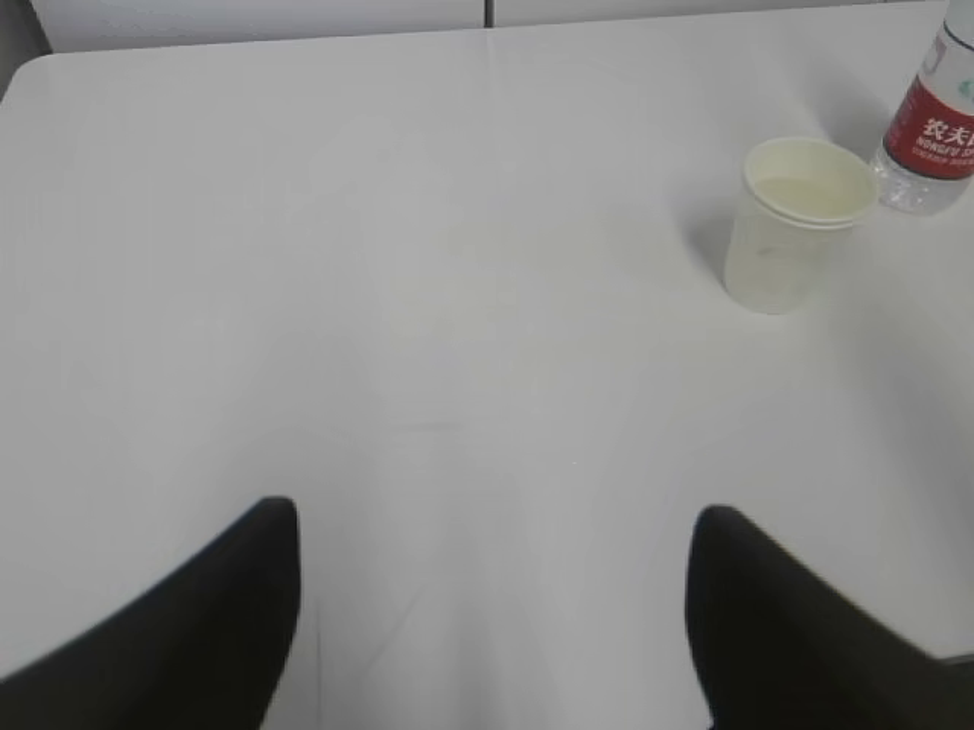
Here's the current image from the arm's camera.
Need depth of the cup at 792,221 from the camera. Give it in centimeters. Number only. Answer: 39.6
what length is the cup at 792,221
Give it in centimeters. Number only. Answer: 10.1
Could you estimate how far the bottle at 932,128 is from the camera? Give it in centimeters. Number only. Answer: 46.1
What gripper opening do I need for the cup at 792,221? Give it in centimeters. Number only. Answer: 5.7
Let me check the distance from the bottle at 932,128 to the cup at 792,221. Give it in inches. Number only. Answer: 5.7
